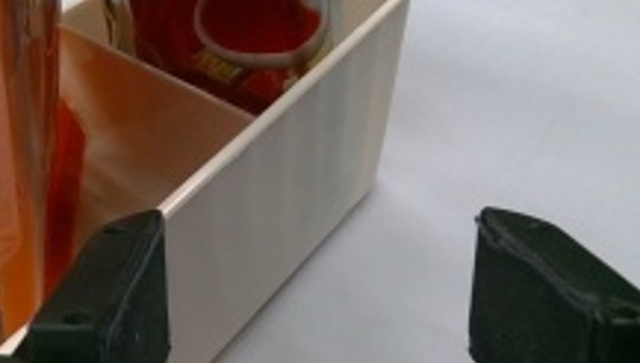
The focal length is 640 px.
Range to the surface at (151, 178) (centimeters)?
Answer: 24.8 cm
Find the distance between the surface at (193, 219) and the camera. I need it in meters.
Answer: 0.141 m
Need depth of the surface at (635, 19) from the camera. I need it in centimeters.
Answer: 33.8 cm
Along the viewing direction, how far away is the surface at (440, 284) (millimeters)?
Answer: 227 mm
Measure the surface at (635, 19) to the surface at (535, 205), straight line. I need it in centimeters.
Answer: 14.4 cm
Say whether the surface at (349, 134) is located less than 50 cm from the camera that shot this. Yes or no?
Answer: Yes
